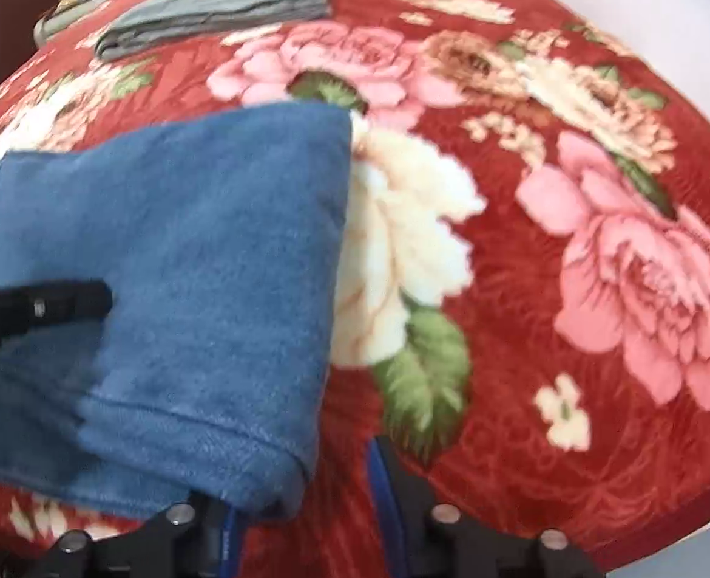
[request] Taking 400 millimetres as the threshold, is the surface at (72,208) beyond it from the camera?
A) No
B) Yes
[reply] A) No
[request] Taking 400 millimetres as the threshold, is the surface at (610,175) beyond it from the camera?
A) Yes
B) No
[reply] B) No
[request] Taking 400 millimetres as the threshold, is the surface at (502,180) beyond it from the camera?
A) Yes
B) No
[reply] B) No
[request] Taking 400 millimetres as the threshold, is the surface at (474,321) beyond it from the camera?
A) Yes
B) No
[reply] B) No
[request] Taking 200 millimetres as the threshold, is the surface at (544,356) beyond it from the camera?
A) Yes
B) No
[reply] B) No
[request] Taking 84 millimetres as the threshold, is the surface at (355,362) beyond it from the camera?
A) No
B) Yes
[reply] B) Yes
